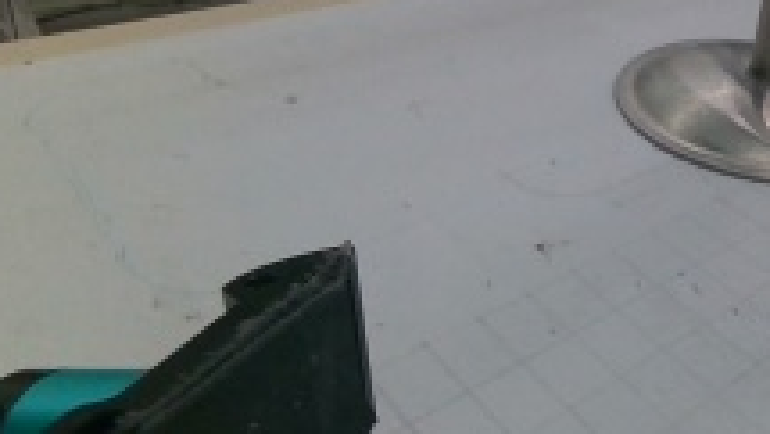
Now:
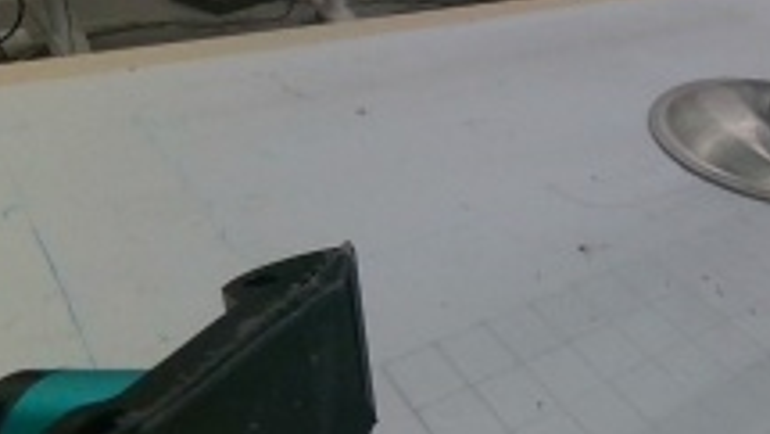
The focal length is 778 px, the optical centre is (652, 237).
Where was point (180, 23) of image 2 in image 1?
[137, 2]
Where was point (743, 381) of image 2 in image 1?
[725, 398]
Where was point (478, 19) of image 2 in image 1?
out of view
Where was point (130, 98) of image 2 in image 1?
[25, 97]
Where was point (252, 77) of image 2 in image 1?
[169, 65]
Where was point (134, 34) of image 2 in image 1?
[88, 15]
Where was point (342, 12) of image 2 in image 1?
out of view
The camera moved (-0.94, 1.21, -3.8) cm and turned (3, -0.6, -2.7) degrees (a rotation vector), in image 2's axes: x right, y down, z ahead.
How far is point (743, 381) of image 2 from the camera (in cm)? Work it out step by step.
In image 1: (725, 398)
Lens distortion: small
Corrected for the turn = (725, 398) rotated by (-3, 0.6, 2.7) degrees = (725, 445)
Shift in y = 445 - 381 = 64 px
Pixels from centre = 445 - 237 = 208 px
Depth = (focal length × move down - pixels from centre × move ahead) / shift = (778 × 1.21 - 208 × (-3.8)) / 64 = (941.38 - (-790.4)) / 64 = 1731.78 / 64 = 27.1 cm
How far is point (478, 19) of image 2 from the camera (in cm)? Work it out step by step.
In image 1: out of view, so can't triangulate
Depth by eye ≈ 53.7 cm
